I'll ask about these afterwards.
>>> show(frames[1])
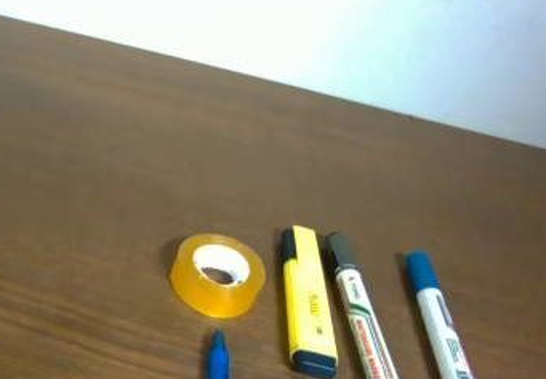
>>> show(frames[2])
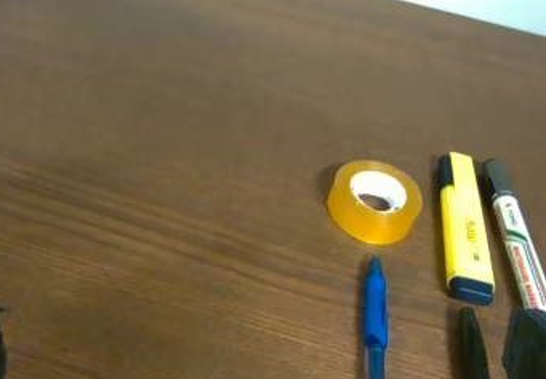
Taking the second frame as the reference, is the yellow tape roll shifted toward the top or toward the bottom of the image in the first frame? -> toward the bottom
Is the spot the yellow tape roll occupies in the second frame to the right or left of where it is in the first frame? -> right
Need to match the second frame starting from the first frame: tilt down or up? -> down
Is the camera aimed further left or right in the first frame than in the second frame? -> right
